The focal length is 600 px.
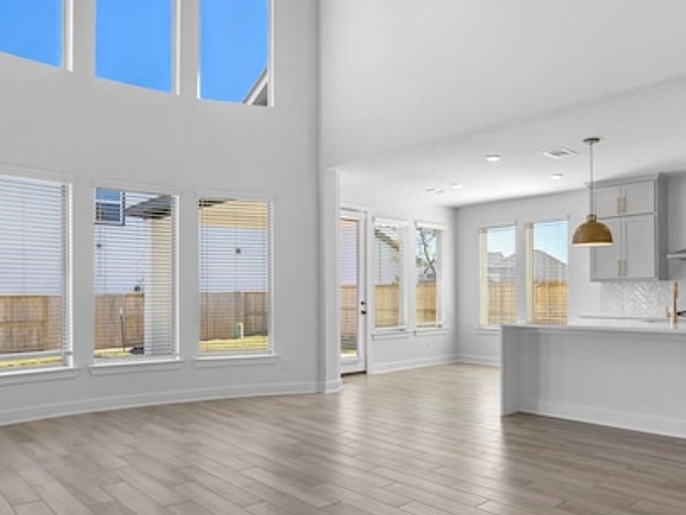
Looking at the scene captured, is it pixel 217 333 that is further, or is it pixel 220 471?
pixel 217 333

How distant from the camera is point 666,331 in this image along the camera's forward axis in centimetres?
444

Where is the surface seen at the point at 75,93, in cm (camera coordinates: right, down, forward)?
(-264, -161, 636)

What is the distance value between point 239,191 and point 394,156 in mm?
1877

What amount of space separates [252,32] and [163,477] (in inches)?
220

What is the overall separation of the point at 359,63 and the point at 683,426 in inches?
196

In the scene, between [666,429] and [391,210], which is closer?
[666,429]

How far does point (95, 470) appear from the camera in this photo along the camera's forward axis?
410cm

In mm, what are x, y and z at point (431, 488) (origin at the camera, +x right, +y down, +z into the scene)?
(531, 1382, 3454)

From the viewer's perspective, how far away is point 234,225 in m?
7.18

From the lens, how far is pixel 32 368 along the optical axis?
5.99 m

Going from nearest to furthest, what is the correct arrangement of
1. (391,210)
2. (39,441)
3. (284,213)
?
(39,441) → (284,213) → (391,210)

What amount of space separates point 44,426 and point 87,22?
401 centimetres

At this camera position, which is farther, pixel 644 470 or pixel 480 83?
pixel 480 83

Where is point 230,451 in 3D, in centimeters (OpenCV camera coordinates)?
(-83, 146, 450)

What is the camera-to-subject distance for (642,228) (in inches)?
288

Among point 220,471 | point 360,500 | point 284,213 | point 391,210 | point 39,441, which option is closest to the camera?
point 360,500

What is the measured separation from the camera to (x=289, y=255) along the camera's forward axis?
7.33 meters

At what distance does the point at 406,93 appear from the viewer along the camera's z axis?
20.5 feet

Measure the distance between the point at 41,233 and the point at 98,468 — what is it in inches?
113

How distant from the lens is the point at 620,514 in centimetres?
294

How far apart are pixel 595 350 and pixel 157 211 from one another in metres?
4.77

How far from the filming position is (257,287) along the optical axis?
285 inches
